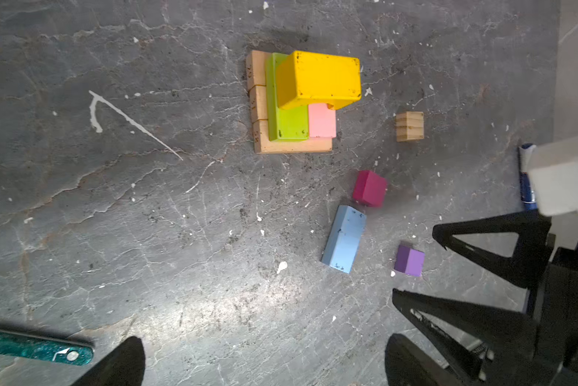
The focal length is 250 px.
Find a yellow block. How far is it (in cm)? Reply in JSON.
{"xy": [314, 77], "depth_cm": 17.1}
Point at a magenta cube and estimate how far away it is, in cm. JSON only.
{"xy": [371, 186], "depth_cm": 26.3}
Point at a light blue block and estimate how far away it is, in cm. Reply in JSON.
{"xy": [348, 224], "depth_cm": 25.4}
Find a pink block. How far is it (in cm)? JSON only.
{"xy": [321, 116], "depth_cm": 21.1}
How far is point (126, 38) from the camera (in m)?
0.17
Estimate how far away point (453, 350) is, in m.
0.17
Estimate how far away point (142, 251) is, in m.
0.19
